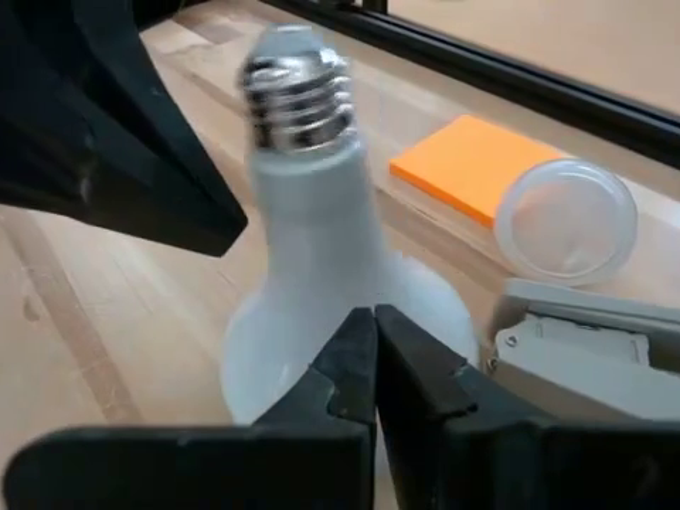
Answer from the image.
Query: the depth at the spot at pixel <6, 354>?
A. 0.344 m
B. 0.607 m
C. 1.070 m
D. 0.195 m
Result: D. 0.195 m
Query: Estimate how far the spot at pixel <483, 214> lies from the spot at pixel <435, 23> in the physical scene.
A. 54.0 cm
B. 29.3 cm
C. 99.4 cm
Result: B. 29.3 cm
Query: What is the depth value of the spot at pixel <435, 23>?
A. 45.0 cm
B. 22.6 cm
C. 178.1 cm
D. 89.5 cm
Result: A. 45.0 cm
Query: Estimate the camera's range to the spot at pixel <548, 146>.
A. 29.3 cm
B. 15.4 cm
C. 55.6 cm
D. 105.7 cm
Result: A. 29.3 cm
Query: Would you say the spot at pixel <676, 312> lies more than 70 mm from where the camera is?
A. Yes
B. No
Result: A. Yes
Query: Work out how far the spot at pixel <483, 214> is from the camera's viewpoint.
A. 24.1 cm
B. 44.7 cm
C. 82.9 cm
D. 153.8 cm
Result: A. 24.1 cm
